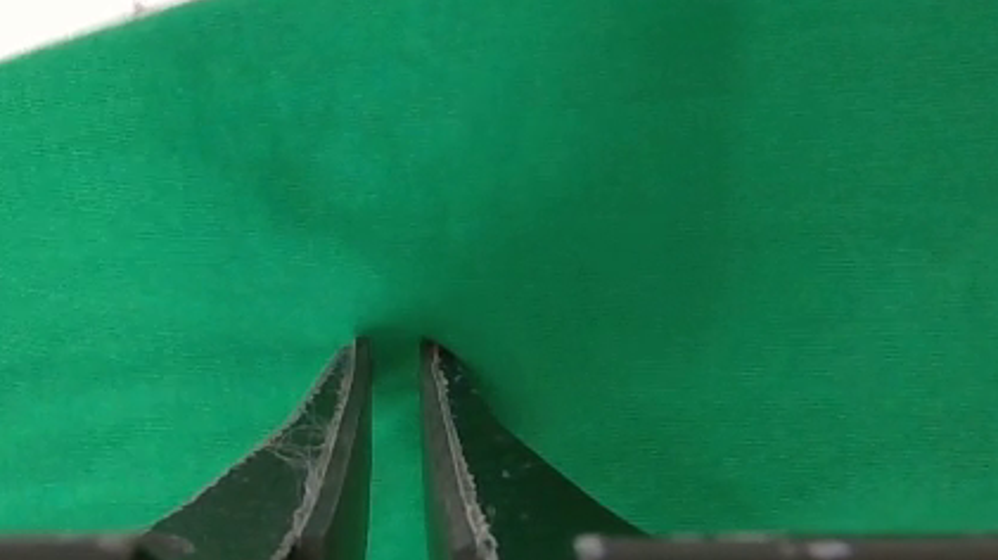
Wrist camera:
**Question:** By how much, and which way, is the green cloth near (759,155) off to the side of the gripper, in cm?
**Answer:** right 5.3 centimeters

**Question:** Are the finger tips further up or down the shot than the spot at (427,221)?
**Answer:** down

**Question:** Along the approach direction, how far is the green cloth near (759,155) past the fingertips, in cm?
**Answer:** 1.4 centimeters

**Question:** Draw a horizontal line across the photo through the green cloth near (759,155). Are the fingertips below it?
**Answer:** yes

